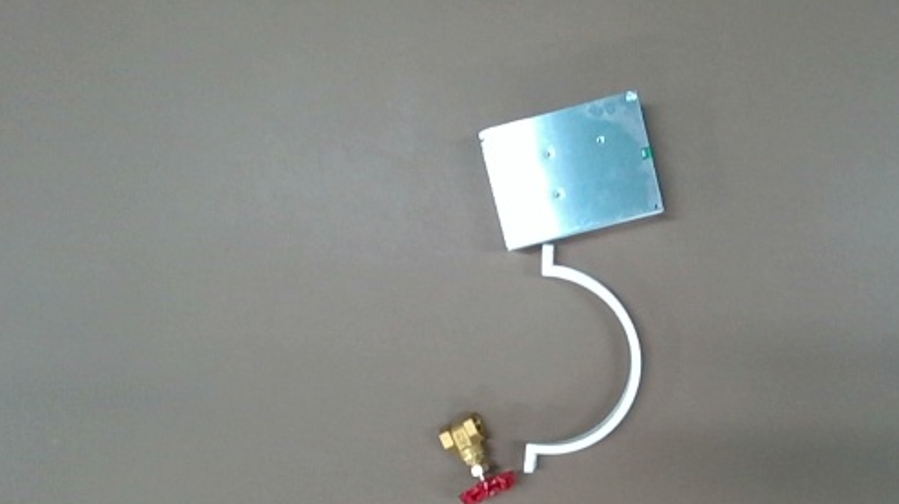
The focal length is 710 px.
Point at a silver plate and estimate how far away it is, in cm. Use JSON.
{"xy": [572, 171], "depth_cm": 56.8}
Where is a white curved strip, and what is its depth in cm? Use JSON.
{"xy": [555, 272], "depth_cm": 59.7}
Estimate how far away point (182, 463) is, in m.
0.671
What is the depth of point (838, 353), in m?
0.600
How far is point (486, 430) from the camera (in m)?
0.638
